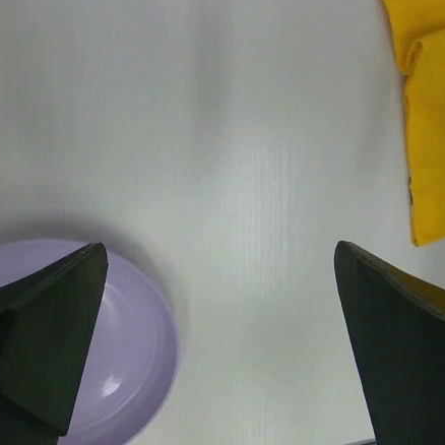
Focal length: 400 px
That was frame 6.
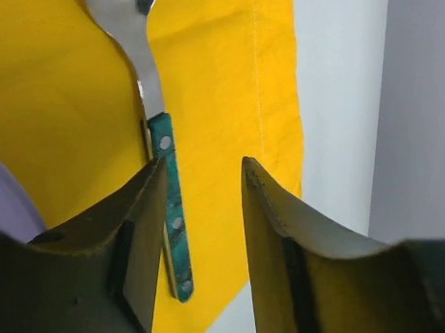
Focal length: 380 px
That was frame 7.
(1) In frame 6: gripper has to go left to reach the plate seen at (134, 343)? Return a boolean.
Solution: true
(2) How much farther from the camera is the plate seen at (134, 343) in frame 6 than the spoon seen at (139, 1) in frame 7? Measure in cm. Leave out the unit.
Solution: 19.1
